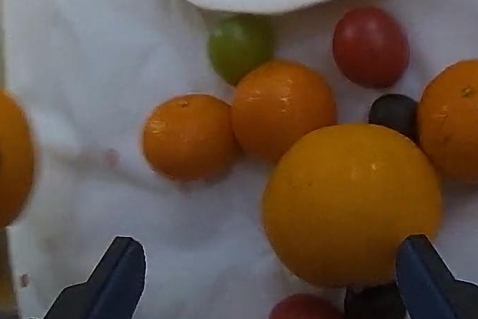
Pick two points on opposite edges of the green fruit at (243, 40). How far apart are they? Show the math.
Actual size ≈ 3.3 cm
Opposite edges: (211, 64), (269, 22)
Size in the image = sqrt((269 - 211)^2 + (64 - 22)^2) = 72 px
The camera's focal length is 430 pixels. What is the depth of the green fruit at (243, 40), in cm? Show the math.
Distance = focal length * actual size / size in the image = 430 * 3.3 / 72 = 19.7 cm
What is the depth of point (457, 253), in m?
0.14
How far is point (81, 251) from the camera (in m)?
0.23
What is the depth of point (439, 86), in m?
0.14
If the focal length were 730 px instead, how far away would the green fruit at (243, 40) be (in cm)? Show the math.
Distance = focal length * actual size / size in the image = 730 * 3.3 / 72 = 33.5 cm
